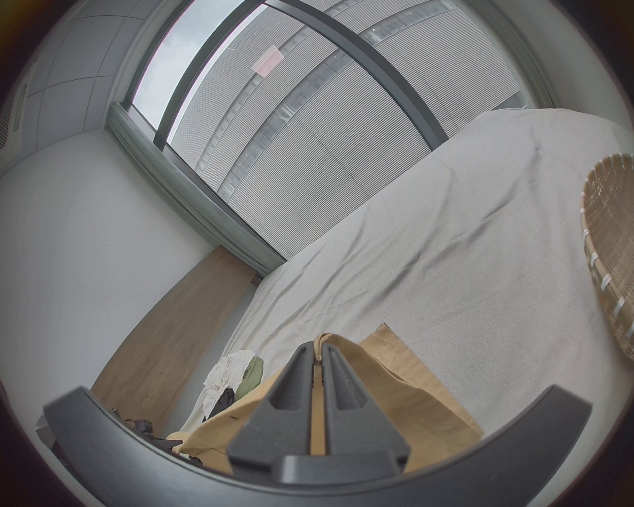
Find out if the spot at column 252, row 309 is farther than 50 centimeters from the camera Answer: Yes
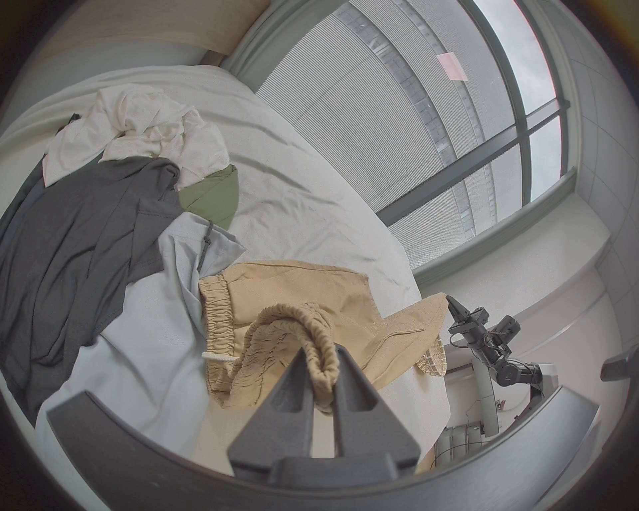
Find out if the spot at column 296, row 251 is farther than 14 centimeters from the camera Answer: Yes
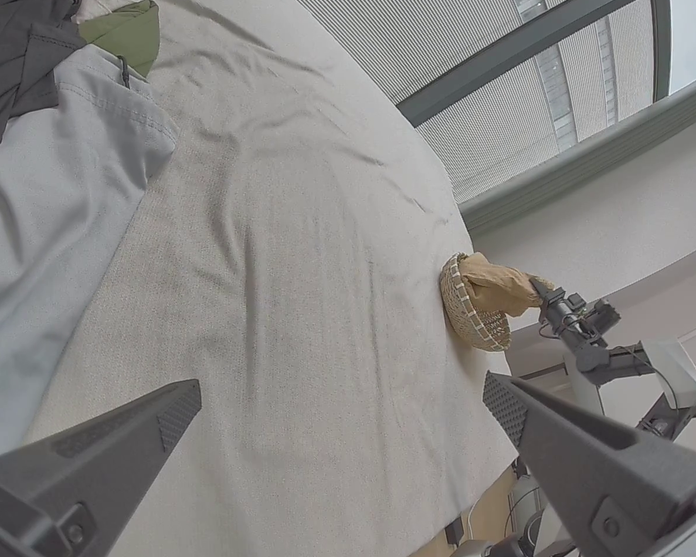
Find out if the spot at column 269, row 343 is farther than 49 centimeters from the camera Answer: No
